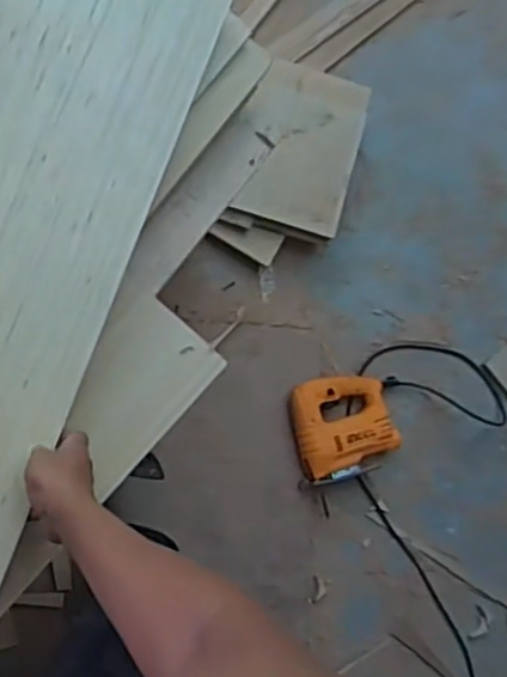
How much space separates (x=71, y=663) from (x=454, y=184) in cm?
117.8

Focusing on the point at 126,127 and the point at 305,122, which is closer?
the point at 126,127

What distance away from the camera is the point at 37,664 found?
1.214m

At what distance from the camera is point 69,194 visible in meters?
0.789

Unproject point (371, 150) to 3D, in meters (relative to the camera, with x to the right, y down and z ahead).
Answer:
(0.215, -0.349, 1.557)

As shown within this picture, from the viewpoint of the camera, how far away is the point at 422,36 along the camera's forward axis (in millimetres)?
1558

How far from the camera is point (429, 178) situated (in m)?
1.456

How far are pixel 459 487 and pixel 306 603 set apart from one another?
40.3 cm

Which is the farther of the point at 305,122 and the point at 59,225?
the point at 305,122

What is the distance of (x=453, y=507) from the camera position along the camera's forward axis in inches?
62.18

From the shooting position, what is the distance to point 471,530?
5.195 ft

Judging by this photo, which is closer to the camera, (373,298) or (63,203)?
(63,203)

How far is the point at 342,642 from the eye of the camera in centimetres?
147.8

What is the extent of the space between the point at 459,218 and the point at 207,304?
1.799 feet

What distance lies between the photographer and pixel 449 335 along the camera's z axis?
5.108 ft

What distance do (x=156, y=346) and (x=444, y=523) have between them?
0.928 metres

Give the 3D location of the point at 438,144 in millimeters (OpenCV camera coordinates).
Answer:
(315, -332, 1456)

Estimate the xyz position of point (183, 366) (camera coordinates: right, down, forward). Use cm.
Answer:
(-8.4, 3.6, 90.2)

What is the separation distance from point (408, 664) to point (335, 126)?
1023 millimetres

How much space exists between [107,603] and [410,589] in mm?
1066

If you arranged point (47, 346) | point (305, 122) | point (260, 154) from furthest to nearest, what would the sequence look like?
1. point (305, 122)
2. point (260, 154)
3. point (47, 346)

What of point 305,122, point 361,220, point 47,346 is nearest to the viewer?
point 47,346

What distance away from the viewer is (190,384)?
902mm
